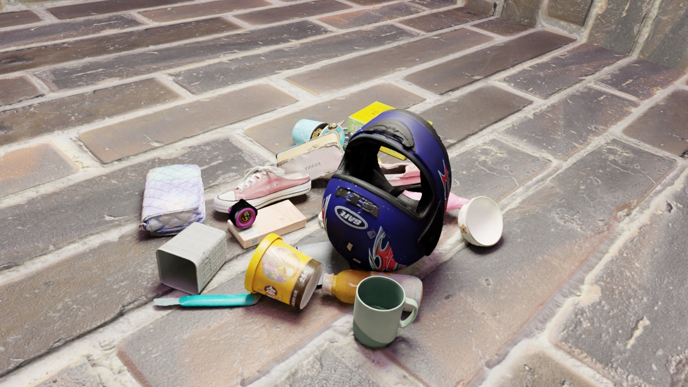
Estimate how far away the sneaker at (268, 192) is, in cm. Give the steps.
Edge pixels: (213, 205), (308, 174)
True size across the line of sight ≈ 23.6 cm
Apparent size = √((308 − 213)² + (205 − 174)²) = 100 px
Focal length ≈ 490 px
Depth = focal length × true size / apparent size = 490 × 23.6 / 100 = 115.6 cm
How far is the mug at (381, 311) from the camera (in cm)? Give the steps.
Edge pixels: (379, 275), (379, 347)
True size across the line of sight ≈ 12.7 cm
Apparent size = 347 − 275 = 72 px
Depth = focal length × true size / apparent size = 490 × 12.7 / 72 = 86.4 cm
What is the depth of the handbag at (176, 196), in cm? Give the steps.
Edge pixels: (173, 164), (173, 234)
True size across the line of sight ≈ 16.0 cm
Apparent size = 234 − 164 = 70 px
Depth = focal length × true size / apparent size = 490 × 16.0 / 70 = 112.0 cm
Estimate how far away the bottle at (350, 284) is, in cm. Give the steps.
Edge pixels: (321, 285), (422, 288)
True size across the line of sight ≈ 19.3 cm
Apparent size = √((422 − 321)² + (288 − 285)²) = 101 px
Depth = focal length × true size / apparent size = 490 × 19.3 / 101 = 93.6 cm
